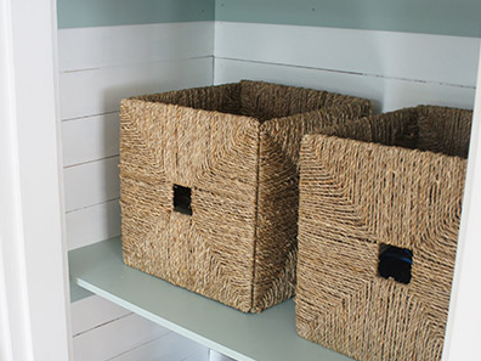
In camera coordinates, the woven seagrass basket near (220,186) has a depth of 1.77 m.
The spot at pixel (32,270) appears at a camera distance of 1.79 m.
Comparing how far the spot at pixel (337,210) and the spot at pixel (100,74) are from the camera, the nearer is the spot at pixel (337,210).
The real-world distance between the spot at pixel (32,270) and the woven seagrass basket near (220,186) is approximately 0.37 m.
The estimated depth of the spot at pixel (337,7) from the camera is 1.97 m.
